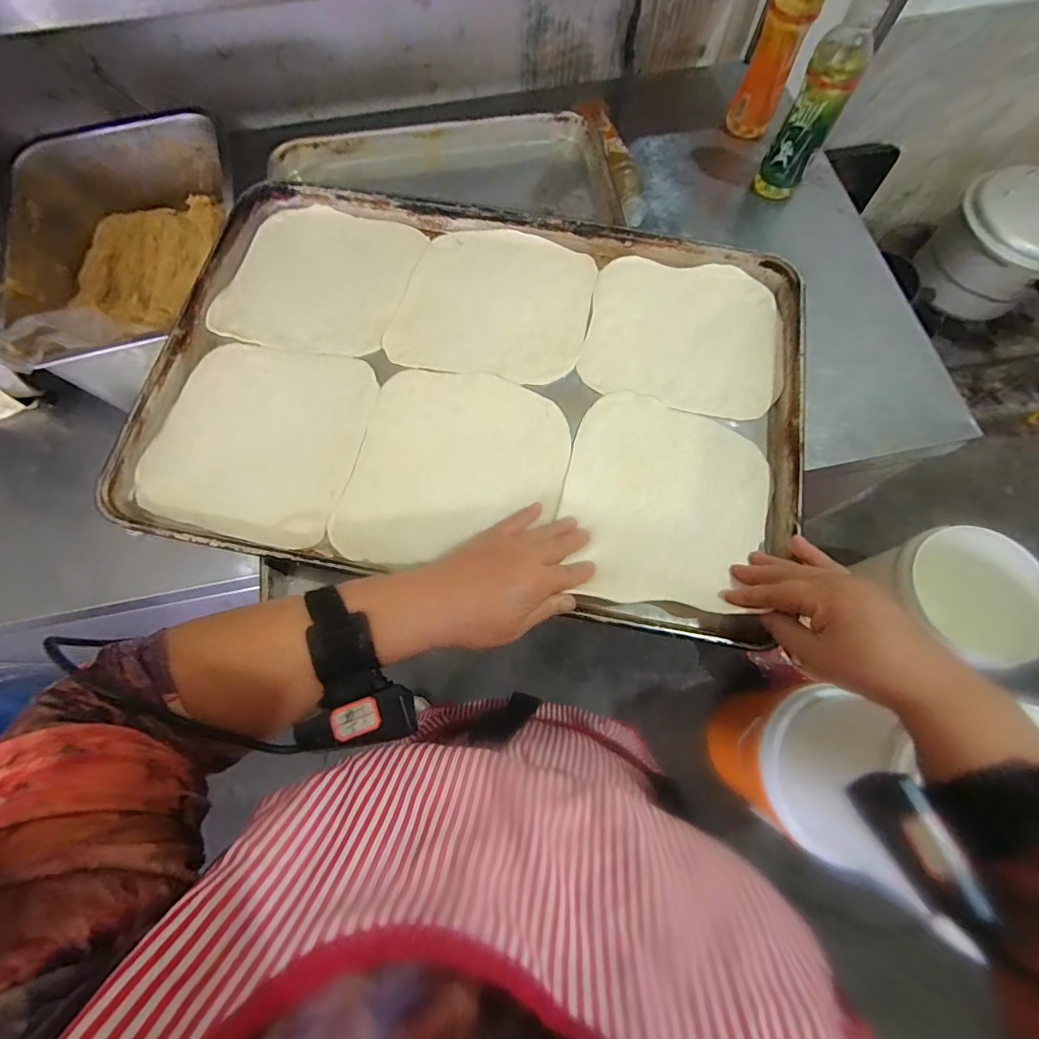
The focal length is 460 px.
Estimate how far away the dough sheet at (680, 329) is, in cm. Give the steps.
Edge pixels: (581, 350), (781, 349)
Actual size ≈ 20.5 cm
Size in pixels = √((781 − 581)² + (350 − 349)²) = 200 px
Distance = focal length × actual size / size in pixels = 460 × 20.5 / 200 = 47.1 cm
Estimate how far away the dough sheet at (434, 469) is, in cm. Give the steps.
Edge pixels: (353, 467), (568, 467)
Actual size ≈ 19.9 cm
Size in pixels = 568 − 353 = 215 px
Distance = focal length × actual size / size in pixels = 460 × 19.9 / 215 = 42.6 cm
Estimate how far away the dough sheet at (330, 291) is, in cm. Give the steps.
Edge pixels: (206, 326), (428, 238)
Actual size ≈ 25.5 cm
Size in pixels = √((428 − 206)² + (326 − 238)²) = 239 px
Distance = focal length × actual size / size in pixels = 460 × 25.5 / 239 = 49.1 cm
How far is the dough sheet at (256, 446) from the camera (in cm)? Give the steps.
Edge pixels: (284, 351), (223, 537)
Actual size ≈ 18.7 cm
Size in pixels = √((284 − 223)² + (537 − 351)²) = 196 px
Distance = focal length × actual size / size in pixels = 460 × 18.7 / 196 = 43.9 cm
